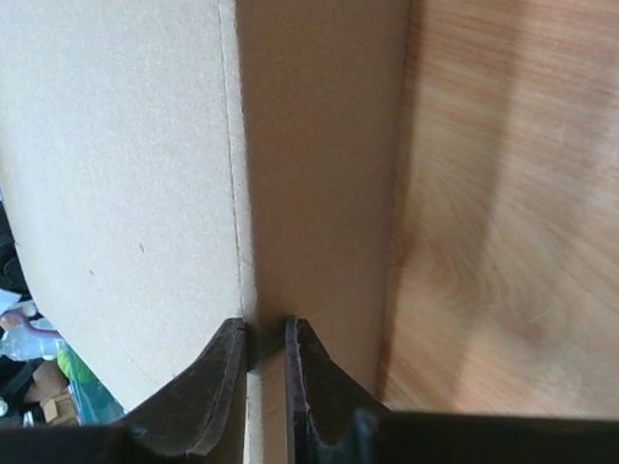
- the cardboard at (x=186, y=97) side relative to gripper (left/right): Left
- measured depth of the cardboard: 5.0 inches
